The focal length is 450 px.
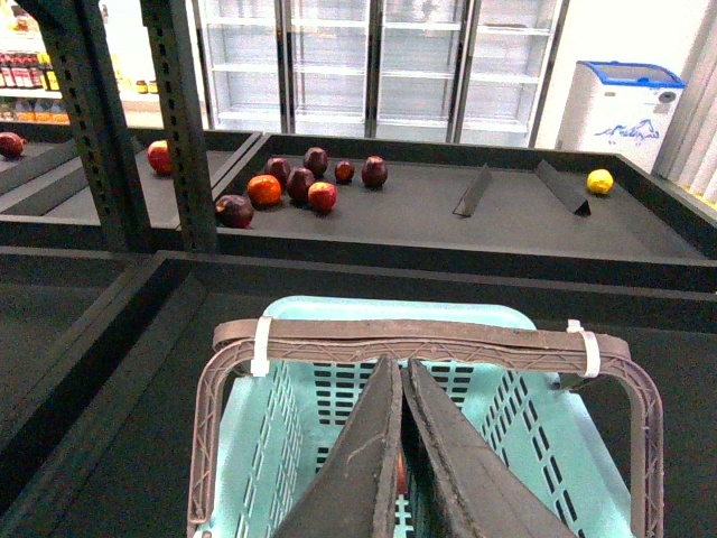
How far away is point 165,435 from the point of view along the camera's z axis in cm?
55.5

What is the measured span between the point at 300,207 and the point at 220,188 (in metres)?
0.211

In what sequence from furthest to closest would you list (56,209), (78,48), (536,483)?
(56,209)
(78,48)
(536,483)

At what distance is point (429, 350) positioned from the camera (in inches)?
10.49

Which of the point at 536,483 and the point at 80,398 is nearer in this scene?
the point at 536,483

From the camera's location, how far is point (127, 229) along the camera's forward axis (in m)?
0.802

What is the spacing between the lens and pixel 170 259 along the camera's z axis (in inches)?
31.02

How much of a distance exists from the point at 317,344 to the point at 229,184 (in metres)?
0.931

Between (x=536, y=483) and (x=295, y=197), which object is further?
(x=295, y=197)

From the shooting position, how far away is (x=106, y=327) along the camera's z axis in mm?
615

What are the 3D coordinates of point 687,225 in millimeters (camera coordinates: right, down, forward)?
(814, -121, 1095)

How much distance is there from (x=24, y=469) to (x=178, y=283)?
389mm

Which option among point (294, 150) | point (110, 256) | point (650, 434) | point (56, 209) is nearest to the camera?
point (650, 434)

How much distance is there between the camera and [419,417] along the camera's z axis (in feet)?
0.255

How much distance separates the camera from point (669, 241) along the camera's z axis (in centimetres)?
108.3

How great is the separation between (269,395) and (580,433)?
26.0 cm

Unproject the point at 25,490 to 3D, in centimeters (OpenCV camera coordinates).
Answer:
(-34.6, 22.4, 46.1)

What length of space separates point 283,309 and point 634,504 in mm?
333

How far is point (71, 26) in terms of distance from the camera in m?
0.617

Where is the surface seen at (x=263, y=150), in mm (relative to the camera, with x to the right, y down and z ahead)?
(-294, -386, 1390)

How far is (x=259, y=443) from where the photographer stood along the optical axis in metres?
0.369

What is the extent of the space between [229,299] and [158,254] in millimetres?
148

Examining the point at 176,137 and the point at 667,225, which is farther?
the point at 667,225
